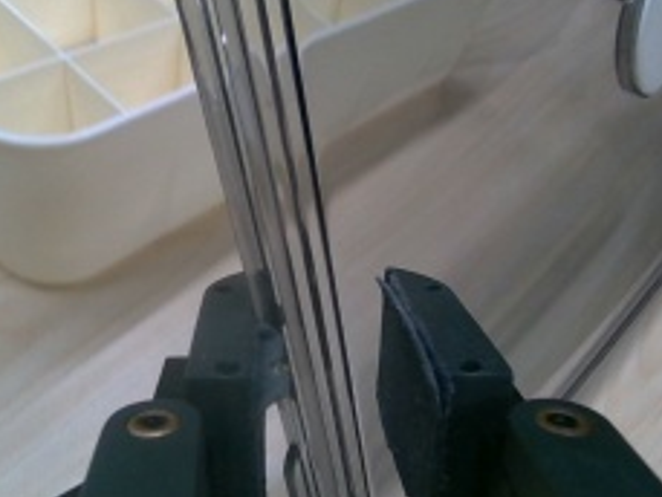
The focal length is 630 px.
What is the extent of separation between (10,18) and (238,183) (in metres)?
0.214

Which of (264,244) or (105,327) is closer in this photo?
(264,244)

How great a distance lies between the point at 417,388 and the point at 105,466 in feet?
0.139

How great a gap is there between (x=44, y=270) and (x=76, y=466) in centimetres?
6.8

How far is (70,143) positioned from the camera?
162mm

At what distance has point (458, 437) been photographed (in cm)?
7.7

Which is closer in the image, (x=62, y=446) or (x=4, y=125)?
(x=62, y=446)

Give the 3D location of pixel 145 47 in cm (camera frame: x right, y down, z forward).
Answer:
(-7.7, -8.3, 25.7)

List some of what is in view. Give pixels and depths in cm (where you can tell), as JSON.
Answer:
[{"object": "box", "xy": [10, 96], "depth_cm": 21.8}, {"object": "lid", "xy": [518, 197]}]

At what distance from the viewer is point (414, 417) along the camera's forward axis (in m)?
0.087

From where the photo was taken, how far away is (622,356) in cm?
27.8

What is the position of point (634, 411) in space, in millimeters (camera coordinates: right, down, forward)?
(120, 66, 260)

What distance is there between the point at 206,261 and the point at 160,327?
3.7 centimetres

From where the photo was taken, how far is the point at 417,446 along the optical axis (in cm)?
8.4

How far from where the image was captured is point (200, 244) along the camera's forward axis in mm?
253

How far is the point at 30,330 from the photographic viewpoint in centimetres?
20.7

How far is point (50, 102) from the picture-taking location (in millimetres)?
232
